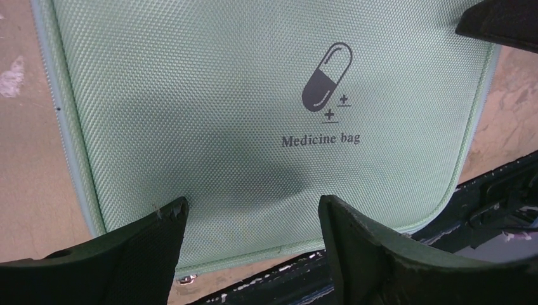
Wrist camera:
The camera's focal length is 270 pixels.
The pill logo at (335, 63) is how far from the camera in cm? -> 14.8
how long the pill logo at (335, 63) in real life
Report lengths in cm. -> 4.0
